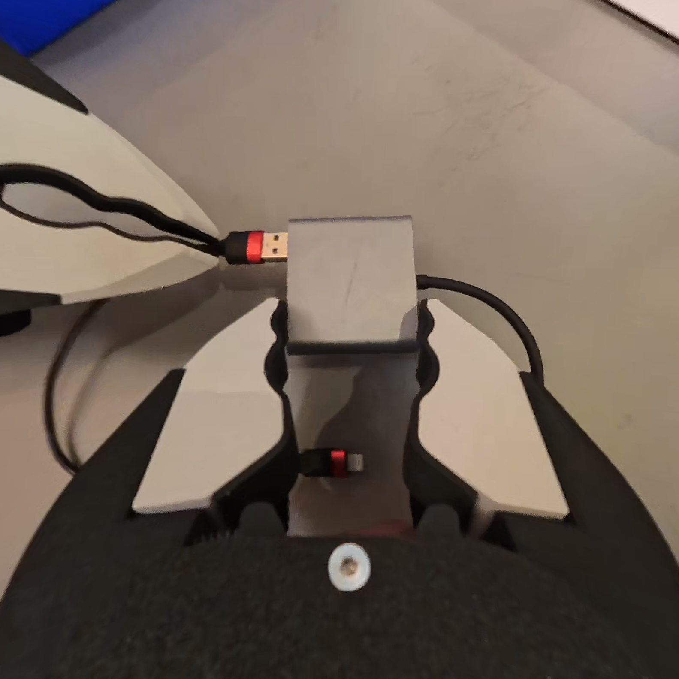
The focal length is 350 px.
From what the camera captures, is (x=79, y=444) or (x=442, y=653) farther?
(x=79, y=444)

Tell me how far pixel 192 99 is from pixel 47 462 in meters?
0.211

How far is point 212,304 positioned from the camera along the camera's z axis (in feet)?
0.573

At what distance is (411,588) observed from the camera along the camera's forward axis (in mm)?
48

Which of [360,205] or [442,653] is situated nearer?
[442,653]

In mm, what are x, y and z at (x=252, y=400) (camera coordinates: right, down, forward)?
(-20, 14, 83)

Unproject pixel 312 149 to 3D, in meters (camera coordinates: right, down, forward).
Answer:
(-0.014, -0.108, 0.192)

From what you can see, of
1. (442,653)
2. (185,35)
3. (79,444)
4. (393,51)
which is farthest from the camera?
(185,35)

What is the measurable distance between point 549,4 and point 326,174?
0.180 meters

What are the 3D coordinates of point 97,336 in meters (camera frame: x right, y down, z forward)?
(-0.119, -0.002, 0.177)

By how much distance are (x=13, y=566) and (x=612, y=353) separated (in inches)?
10.70

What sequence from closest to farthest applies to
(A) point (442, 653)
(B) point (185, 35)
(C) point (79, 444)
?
(A) point (442, 653) → (C) point (79, 444) → (B) point (185, 35)

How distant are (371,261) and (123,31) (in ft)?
0.829

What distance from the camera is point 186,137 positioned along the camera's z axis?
0.665 feet

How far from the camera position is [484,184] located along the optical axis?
0.575 feet

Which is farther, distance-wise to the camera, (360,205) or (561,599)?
(360,205)

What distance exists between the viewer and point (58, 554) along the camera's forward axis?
2.25 inches

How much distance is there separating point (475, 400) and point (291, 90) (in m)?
0.214

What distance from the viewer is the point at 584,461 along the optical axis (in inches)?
2.65

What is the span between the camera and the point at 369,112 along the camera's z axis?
19.4 cm

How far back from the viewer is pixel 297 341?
0.440 feet

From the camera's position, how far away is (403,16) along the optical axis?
20.9 cm

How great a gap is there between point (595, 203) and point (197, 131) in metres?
0.222
